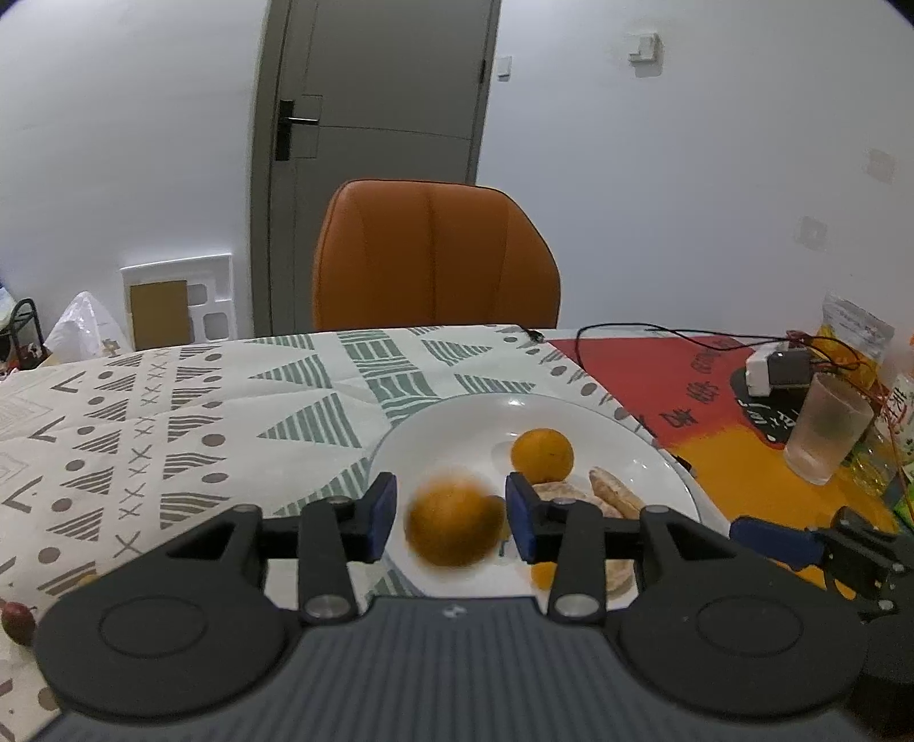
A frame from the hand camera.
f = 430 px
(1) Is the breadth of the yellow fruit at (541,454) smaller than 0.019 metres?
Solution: no
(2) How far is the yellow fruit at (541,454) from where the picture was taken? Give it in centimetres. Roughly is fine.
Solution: 27 centimetres
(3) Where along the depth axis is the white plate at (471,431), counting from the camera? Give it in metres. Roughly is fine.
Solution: 0.30 metres
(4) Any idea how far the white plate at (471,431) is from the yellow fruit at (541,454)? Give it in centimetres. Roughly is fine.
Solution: 6 centimetres
